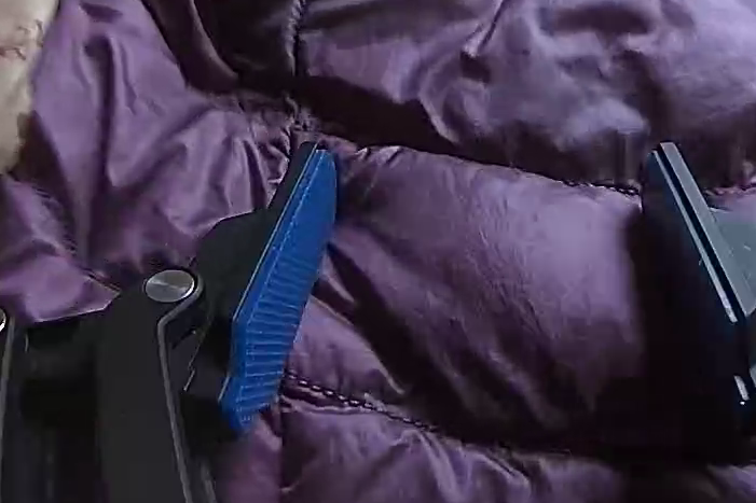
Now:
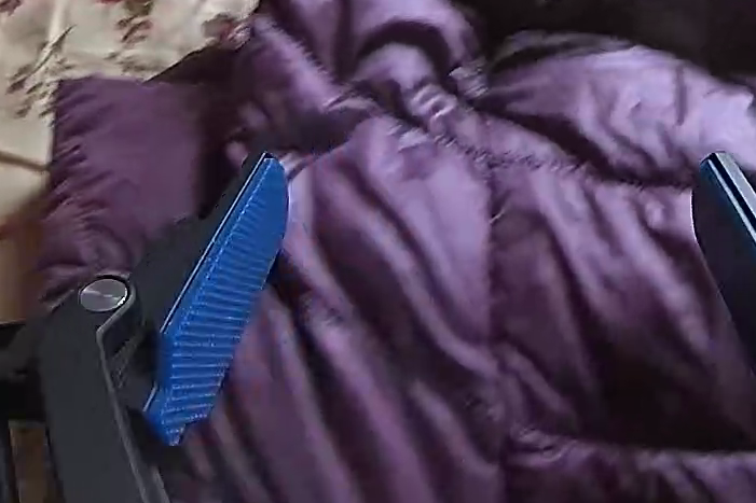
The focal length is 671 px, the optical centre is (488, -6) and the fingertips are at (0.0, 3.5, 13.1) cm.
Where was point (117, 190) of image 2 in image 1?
out of view
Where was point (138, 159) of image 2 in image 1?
out of view
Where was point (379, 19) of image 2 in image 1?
[143, 167]
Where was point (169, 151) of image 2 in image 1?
out of view
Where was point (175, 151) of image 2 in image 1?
out of view
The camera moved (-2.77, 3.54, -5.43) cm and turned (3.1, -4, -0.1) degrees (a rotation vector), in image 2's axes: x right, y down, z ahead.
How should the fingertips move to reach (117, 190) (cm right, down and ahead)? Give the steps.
In image 1: out of view, so can't triangulate
Depth by eye ≈ 12.9 cm
Right of the camera ≈ -8.3 cm
Down from the camera ≈ 4.4 cm
Offset = (right, down, depth) - fingertips = (-8.3, 4.4, 12.9) - (0.0, 3.5, 13.1) = (-8.3, 0.9, -0.2) cm
Between the fingers? no
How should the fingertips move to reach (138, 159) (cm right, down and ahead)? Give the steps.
In image 1: out of view, so can't triangulate
Depth by eye ≈ 13.8 cm
Right of the camera ≈ -8.2 cm
Down from the camera ≈ 3.9 cm
Offset = (right, down, depth) - fingertips = (-8.2, 3.9, 13.8) - (0.0, 3.5, 13.1) = (-8.2, 0.4, 0.7) cm
Between the fingers? no
